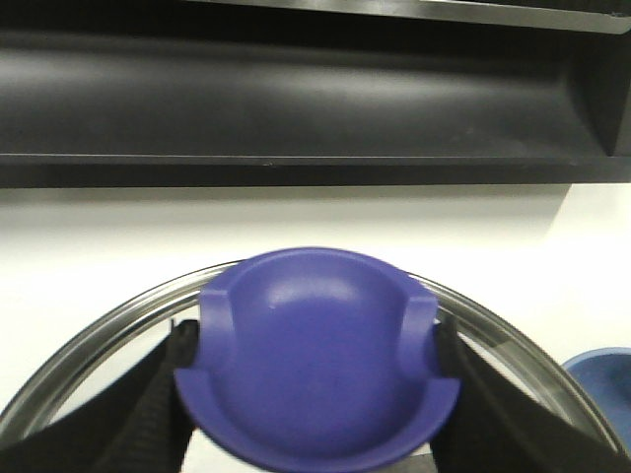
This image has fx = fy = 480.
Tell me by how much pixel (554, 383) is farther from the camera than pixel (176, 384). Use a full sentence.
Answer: The distance from the camera to pixel (554, 383) minus the distance to pixel (176, 384) comes out to 11.6 cm.
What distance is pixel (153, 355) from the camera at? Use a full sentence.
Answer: The picture puts pixel (153, 355) at a depth of 9.7 cm.
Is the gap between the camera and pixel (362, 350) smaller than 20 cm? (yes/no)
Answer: yes
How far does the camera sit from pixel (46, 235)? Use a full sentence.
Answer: In camera coordinates, pixel (46, 235) has a depth of 37.9 cm.
